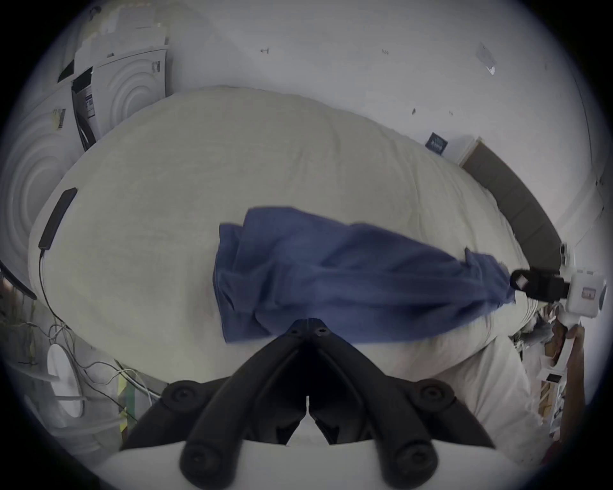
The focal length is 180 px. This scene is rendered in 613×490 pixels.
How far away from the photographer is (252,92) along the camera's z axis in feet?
2.140

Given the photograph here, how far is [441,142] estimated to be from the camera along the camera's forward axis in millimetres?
968

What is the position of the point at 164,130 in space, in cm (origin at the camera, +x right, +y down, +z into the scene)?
(-36.5, -29.7, 30.7)

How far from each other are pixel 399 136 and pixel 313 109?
1.659 feet

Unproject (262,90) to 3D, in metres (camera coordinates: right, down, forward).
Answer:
(-0.240, -0.853, 0.738)

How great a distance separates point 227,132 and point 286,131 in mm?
145

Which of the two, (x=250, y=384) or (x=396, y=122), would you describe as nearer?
(x=250, y=384)

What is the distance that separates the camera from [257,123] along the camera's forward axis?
0.394 meters

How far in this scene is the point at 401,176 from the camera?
0.421 m

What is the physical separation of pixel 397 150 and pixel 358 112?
611 mm

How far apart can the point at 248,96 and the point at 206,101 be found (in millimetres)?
196

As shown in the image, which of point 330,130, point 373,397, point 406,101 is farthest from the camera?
point 406,101

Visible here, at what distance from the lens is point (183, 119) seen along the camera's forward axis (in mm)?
355

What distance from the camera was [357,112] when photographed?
0.922 m

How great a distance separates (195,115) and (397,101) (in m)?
1.134

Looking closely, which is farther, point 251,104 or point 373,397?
point 251,104

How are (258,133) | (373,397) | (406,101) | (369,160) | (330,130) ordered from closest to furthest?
1. (373,397)
2. (258,133)
3. (369,160)
4. (330,130)
5. (406,101)

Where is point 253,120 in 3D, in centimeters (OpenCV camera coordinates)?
(-14.5, -33.8, 40.2)

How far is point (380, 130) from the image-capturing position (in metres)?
0.686

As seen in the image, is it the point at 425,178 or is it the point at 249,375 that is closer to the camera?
the point at 249,375

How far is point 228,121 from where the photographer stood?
37.7cm

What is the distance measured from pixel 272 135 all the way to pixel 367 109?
3.039 feet

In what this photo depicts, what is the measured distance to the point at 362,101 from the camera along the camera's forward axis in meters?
0.859
